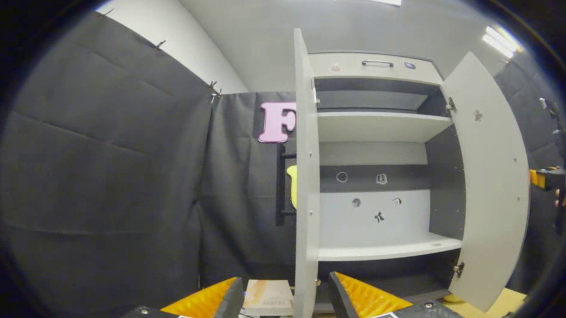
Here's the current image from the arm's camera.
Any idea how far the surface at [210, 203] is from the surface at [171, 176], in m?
About 0.308 metres.
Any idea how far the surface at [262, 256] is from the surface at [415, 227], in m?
About 0.814 metres.
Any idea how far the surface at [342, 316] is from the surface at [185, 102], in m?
About 1.307 metres.
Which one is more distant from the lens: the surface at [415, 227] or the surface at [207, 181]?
The surface at [207, 181].
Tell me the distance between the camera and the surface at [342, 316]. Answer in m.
About 0.075 metres.
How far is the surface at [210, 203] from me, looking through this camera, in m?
About 1.057 metres.
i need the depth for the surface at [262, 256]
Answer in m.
About 0.944 metres.
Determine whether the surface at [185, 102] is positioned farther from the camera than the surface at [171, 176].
Yes.
